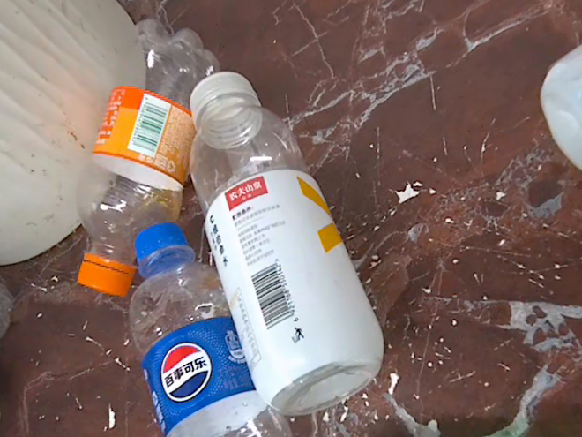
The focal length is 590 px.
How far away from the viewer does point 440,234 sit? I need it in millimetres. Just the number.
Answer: 322
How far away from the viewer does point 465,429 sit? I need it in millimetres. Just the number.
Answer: 286
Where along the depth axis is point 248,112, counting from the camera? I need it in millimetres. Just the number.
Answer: 342
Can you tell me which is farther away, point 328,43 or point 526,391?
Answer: point 328,43
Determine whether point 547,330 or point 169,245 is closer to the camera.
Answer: point 547,330
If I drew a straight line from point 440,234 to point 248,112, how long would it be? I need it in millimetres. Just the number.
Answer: 125
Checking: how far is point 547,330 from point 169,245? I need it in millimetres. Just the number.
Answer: 209
